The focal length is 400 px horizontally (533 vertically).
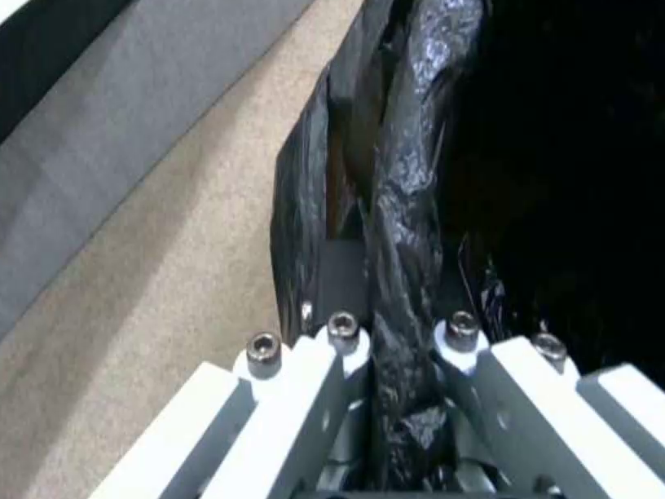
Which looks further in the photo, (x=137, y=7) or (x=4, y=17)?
(x=137, y=7)

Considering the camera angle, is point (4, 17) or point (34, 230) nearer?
point (4, 17)

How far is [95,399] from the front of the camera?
1.470 ft

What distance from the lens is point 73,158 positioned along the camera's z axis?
1.542 ft

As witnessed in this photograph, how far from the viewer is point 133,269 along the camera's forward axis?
1.692 ft

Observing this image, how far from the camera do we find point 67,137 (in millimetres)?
453

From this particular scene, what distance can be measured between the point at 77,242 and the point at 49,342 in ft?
0.33

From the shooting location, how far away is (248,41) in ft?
2.06

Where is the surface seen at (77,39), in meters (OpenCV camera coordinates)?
(-0.258, -0.160, 0.400)

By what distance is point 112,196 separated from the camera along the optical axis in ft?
1.76

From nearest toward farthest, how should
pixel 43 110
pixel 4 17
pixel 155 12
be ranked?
pixel 4 17, pixel 43 110, pixel 155 12

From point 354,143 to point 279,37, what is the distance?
617mm

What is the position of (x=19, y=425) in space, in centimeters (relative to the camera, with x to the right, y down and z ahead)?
(-34.2, 14.4, 44.3)

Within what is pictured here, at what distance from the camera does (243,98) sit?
0.63 meters

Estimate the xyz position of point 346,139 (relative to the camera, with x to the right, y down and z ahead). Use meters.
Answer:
(0.005, -0.027, 0.129)

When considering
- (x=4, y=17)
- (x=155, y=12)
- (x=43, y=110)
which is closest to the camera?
(x=4, y=17)

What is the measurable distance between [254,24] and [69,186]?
1.047 ft

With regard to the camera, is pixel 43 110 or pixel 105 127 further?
pixel 105 127

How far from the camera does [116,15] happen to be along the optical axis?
1.434ft

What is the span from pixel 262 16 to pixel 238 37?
54mm

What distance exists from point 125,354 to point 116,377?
0.02m

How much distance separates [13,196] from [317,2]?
52.2 cm

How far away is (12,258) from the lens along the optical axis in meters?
0.46
